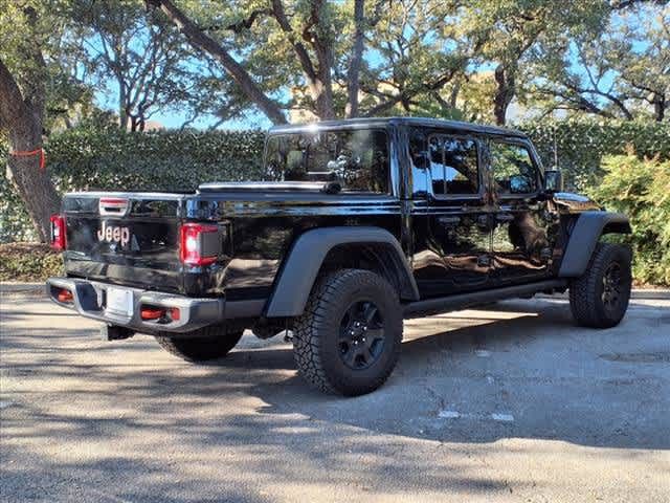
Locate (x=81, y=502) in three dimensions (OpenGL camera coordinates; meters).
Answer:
(-1.18, -1.17, -3.22)

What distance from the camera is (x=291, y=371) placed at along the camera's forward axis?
545 cm

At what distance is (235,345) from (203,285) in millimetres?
2095

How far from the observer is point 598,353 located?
5.96 meters

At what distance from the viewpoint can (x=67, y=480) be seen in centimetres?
347

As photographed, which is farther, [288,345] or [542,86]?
[542,86]

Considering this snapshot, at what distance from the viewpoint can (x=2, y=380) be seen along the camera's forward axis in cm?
522

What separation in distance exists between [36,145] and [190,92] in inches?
506

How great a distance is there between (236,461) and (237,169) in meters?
9.05

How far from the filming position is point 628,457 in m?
3.76

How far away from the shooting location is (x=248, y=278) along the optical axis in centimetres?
413

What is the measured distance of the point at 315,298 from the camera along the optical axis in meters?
4.48

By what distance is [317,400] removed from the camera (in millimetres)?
4688

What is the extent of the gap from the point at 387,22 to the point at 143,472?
1698 centimetres

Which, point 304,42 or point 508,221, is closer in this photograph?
point 508,221

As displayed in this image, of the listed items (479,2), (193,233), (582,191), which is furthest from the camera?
(479,2)

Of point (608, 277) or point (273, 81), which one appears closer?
point (608, 277)

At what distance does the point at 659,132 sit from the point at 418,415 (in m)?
9.04

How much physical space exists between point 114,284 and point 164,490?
1.64m

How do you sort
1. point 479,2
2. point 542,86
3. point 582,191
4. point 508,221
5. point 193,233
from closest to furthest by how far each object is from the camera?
point 193,233 < point 508,221 < point 582,191 < point 479,2 < point 542,86

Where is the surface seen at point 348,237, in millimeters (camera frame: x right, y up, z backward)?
(85, 92, -4480)

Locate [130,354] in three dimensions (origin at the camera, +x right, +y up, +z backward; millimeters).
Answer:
(-1785, -899, -6027)

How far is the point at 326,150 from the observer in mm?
5617
